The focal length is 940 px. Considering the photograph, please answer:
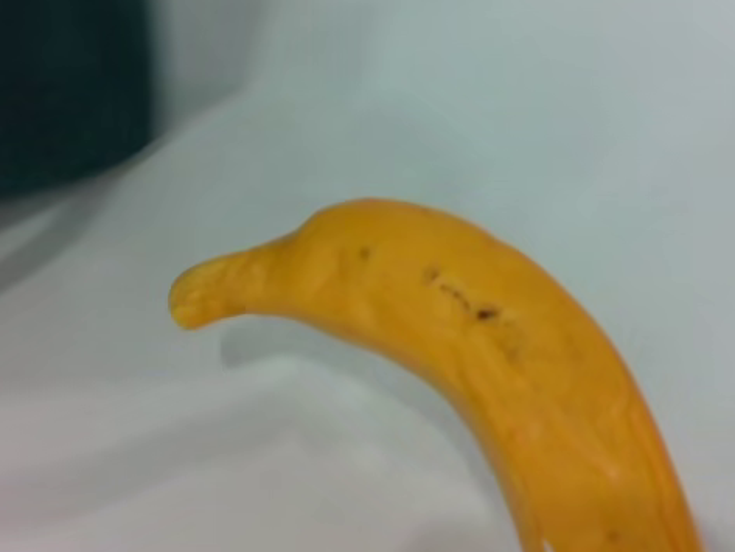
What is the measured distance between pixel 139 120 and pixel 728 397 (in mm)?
210

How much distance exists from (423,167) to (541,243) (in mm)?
49

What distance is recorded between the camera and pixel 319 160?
319 millimetres

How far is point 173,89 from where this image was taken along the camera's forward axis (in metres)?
0.327

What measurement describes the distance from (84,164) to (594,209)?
17.0 cm

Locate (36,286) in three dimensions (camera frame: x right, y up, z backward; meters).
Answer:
(-0.097, -0.003, -0.283)

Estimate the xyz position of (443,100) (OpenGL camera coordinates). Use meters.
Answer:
(0.028, 0.064, -0.341)

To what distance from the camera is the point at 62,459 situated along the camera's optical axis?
0.852 feet

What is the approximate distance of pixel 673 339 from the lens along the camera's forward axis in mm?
300

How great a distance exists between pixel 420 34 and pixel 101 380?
6.93 inches

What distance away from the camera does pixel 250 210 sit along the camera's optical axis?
305 mm

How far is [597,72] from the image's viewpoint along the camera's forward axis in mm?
353

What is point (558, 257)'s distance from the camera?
310 millimetres

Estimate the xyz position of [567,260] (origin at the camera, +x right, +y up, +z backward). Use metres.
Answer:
(0.066, 0.005, -0.310)

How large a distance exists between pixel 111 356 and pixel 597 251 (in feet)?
0.519

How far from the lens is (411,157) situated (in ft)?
1.066

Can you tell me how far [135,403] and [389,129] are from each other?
129 mm

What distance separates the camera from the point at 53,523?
25.2cm
